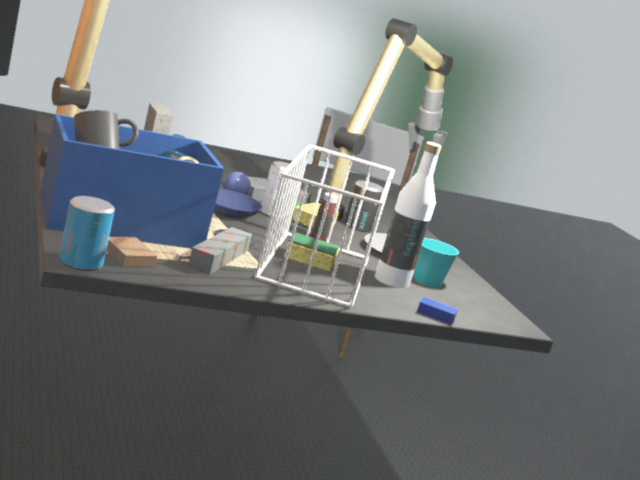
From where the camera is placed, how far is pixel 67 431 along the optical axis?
264.0 cm

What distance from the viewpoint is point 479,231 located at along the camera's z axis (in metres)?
6.233

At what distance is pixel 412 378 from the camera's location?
11.926 ft

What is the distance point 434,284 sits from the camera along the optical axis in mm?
2014

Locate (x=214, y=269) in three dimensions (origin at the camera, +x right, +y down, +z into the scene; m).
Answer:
(-0.195, 0.054, 1.738)

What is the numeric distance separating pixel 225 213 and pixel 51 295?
1.631 meters

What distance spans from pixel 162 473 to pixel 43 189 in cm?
103.3

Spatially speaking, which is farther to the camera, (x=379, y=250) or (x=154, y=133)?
(x=379, y=250)

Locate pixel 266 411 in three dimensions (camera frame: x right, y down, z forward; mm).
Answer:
(-174, 558, 3065)

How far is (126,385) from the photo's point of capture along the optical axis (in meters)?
2.980

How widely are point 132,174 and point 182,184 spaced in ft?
0.316

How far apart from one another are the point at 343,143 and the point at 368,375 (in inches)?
58.82

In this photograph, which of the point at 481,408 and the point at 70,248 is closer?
the point at 70,248

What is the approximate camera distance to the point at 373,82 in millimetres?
2269

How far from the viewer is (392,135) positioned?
3808 mm

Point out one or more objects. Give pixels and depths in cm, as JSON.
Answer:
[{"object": "box", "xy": [219, 250], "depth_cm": 174.4}, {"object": "mug", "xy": [101, 128], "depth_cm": 174.1}]

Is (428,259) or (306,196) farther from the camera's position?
(306,196)

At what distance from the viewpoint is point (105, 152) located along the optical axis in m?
1.707
